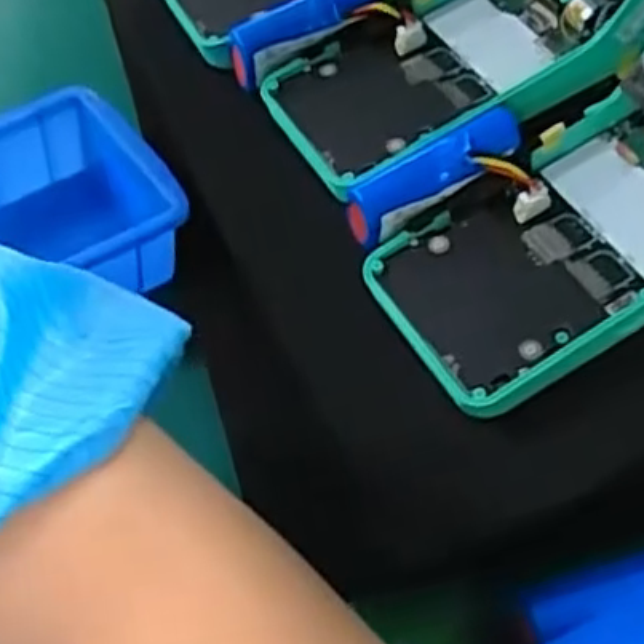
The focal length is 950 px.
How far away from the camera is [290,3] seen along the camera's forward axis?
0.400 metres

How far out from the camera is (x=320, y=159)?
374 mm

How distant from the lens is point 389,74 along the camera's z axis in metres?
0.409

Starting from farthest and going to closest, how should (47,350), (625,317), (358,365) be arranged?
(358,365), (625,317), (47,350)

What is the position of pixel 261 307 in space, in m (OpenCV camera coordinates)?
(-0.024, -0.006, 0.379)

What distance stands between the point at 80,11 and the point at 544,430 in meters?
0.507

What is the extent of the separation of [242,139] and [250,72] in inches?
1.18

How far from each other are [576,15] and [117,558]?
0.947ft

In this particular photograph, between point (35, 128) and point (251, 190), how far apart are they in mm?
107

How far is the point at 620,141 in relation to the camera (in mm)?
373

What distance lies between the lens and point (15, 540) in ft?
0.680

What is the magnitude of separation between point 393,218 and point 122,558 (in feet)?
0.597

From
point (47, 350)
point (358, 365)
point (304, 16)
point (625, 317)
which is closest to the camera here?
point (47, 350)

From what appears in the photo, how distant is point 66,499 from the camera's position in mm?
211

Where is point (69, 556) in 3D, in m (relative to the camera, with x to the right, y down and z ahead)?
(-0.055, 0.051, 0.206)

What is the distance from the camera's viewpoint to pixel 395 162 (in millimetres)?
362

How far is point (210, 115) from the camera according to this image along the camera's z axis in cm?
43.4

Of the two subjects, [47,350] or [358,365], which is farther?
[358,365]

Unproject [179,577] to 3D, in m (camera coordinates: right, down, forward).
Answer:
(-0.032, 0.056, 0.213)

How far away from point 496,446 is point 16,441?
0.640ft

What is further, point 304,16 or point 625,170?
point 304,16

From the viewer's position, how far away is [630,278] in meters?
0.343
